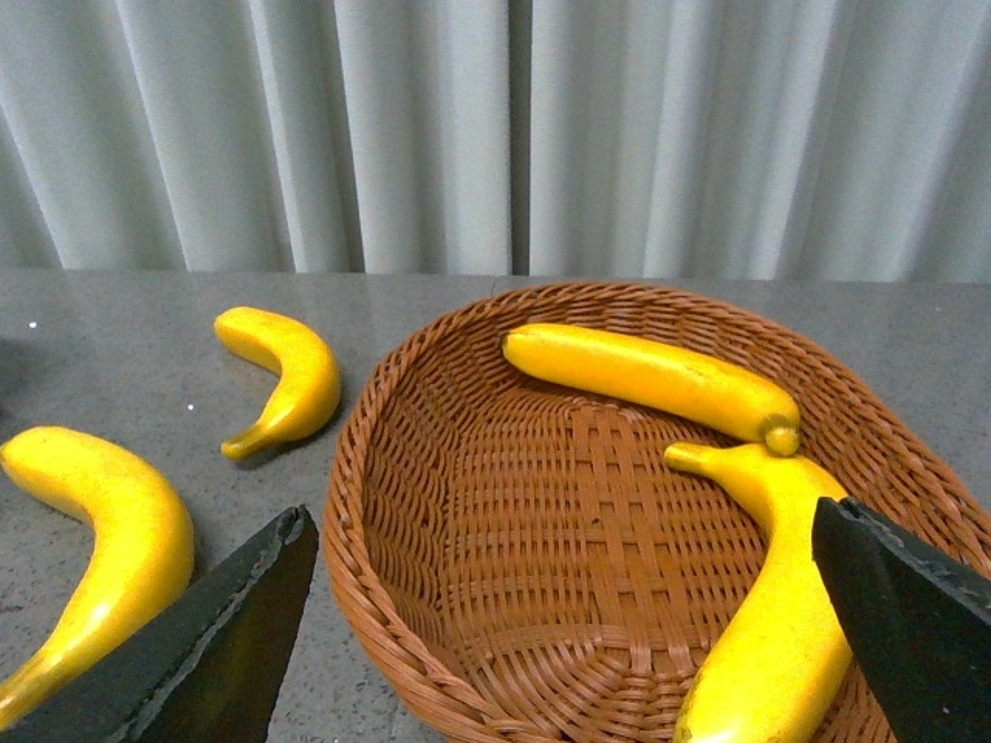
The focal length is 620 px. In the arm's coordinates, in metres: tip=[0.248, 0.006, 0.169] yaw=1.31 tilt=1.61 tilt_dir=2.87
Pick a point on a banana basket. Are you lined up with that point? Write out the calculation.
Banana basket: pixel (538, 581)
Going straight down, the gripper lands: below the picture
Offset right in the picture ≈ 0.007 m
Offset up in the picture ≈ 0.124 m
Picture right, in the arm's axes = (cos(yaw), sin(yaw)) = (cos(1.31), sin(1.31)) = (0.258, 0.966)
Picture up, in the arm's axes = (-sin(yaw), cos(yaw)) = (-0.966, 0.258)
Move = offset right * picture right + offset up * picture up = 0.007 * (0.258, 0.966) + 0.124 * (-0.966, 0.258) = (-0.118, 0.039) m
Target = tip + move = (0.248, 0.006) + (-0.118, 0.039) = (0.130, 0.045) m
Distance to move = sqrt((-0.118)^2 + 0.039^2) = 0.124 m
Lined up (within 0.02 m)? 0.124 >= 0.02, so no
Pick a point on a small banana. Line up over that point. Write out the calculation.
Small banana: pixel (273, 341)
Going straight down, the gripper lands: below the picture
Offset right in the picture ≈ -0.168 m
Offset up in the picture ≈ 0.318 m
Picture right, in the arm's axes = (cos(yaw), sin(yaw)) = (cos(1.31), sin(1.31)) = (0.258, 0.966)
Picture up, in the arm's axes = (-sin(yaw), cos(yaw)) = (-0.966, 0.258)
Move = offset right * picture right + offset up * picture up = -0.168 * (0.258, 0.966) + 0.318 * (-0.966, 0.258) = (-0.351, -0.080) m
Target = tip + move = (0.248, 0.006) + (-0.351, -0.080) = (-0.103, -0.074) m
Distance to move = sqrt((-0.351)^2 + (-0.080)^2) = 0.360 m
Already lined up (within 0.02 m)? 0.360 >= 0.02, so no
